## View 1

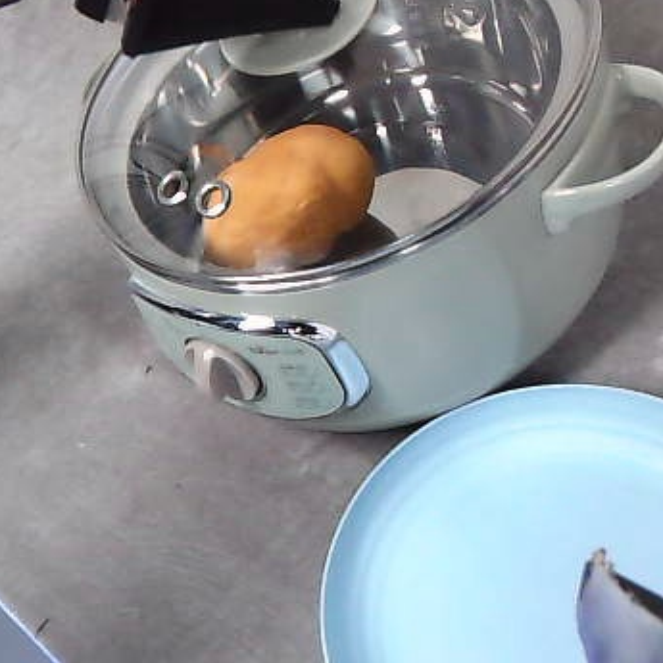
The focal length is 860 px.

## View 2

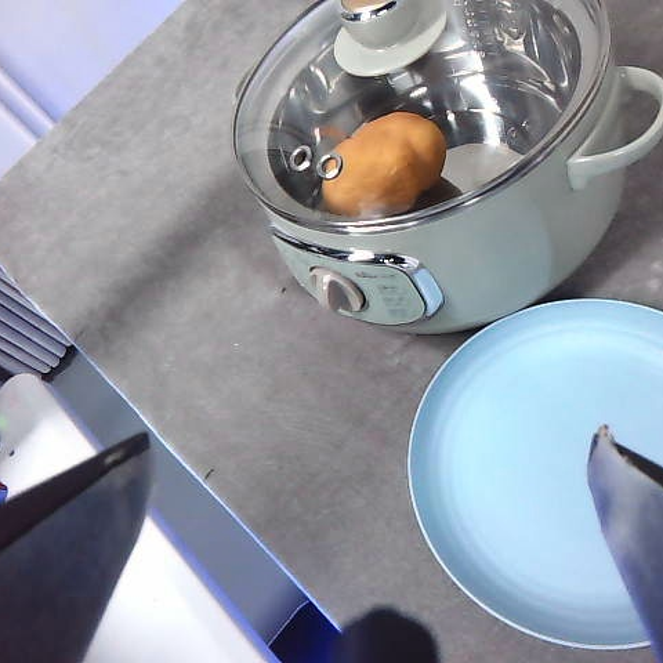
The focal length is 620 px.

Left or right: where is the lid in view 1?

Right

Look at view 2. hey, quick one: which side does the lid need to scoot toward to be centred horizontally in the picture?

Left

